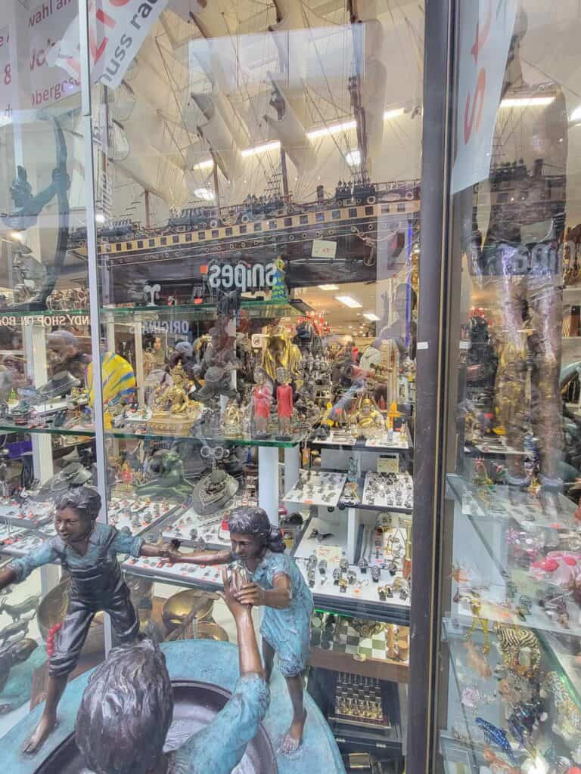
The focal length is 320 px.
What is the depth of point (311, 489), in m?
1.243
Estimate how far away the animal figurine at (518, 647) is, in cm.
60.7
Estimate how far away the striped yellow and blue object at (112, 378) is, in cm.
121.4
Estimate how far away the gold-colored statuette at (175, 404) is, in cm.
128.0
